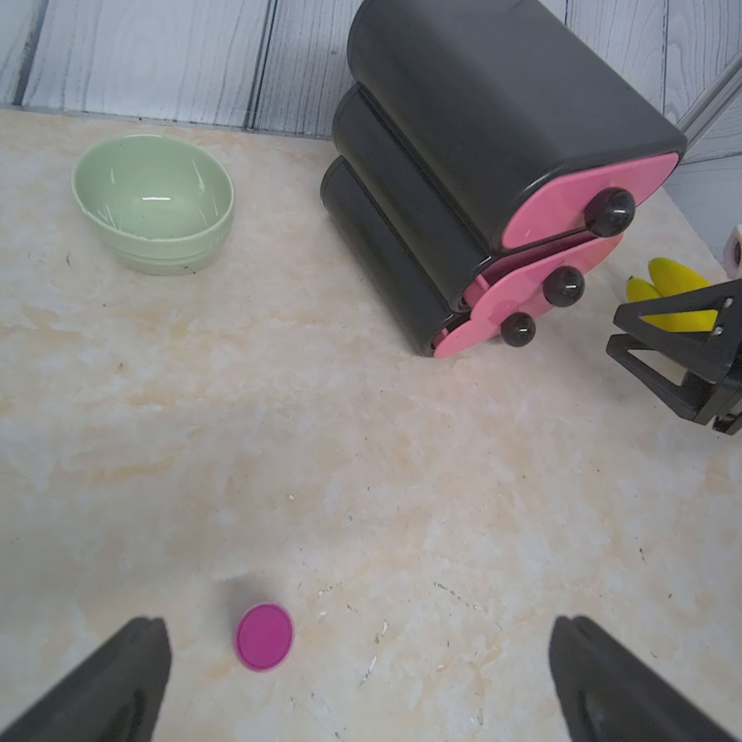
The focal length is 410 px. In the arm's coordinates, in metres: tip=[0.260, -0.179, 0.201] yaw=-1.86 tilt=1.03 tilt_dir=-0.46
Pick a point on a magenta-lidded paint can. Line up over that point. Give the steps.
Magenta-lidded paint can: pixel (265, 636)
Spot straight below the gripper: (268, 641)
Error right in the image ~ -0.002 m
Error up in the image ~ 0.003 m
Image right, in the arm's axes = (cos(yaw), sin(yaw)) = (cos(-1.86), sin(-1.86)) = (-0.285, -0.958)
Image up, in the arm's axes = (-sin(yaw), cos(yaw)) = (0.958, -0.285)
Move = error right * image right + error up * image up = -0.002 * (-0.285, -0.958) + 0.003 * (0.958, -0.285) = (0.003, 0.001) m
New position = tip + move = (0.260, -0.179) + (0.003, 0.001) = (0.263, -0.178) m
Distance to move = sqrt(0.003**2 + 0.001**2) = 0.003 m
Lined up before the move (within 0.02 m)? 0.003 < 0.02, so yes
